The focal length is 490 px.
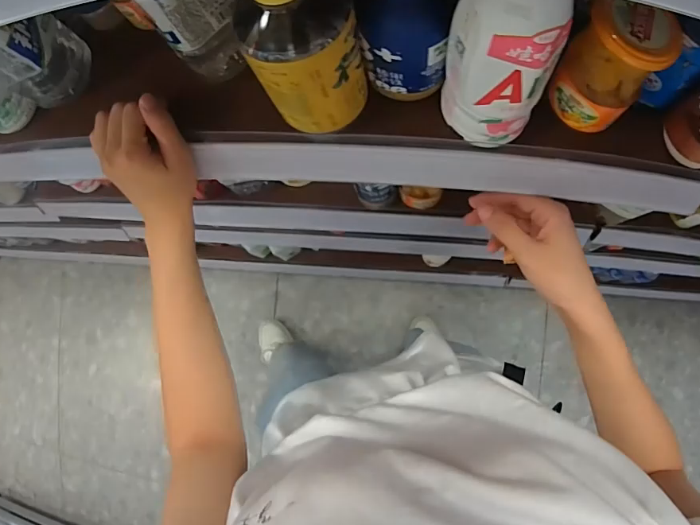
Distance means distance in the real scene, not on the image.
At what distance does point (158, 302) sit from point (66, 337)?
1.527 m

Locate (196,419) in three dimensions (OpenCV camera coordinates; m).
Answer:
(-0.128, 0.132, 0.381)

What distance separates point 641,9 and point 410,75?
157mm

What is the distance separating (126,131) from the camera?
33.2 cm

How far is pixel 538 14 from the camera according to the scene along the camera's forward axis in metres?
0.191

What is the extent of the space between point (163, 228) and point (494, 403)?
0.302 meters

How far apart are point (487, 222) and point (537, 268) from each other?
54 millimetres

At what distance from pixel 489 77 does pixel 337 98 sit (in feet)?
0.314

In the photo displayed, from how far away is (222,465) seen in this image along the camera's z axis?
0.355 metres

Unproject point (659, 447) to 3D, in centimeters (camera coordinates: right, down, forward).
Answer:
(27.0, 16.0, 34.2)

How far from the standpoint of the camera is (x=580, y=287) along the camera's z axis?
350 mm

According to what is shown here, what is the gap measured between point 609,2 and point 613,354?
26.3 cm

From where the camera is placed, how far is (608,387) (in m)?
0.361

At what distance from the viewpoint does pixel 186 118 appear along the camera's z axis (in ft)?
1.308

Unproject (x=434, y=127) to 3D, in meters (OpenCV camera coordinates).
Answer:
(0.063, -0.100, 0.349)

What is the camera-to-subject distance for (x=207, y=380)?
395mm

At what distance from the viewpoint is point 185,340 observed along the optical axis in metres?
0.393

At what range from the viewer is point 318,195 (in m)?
0.669
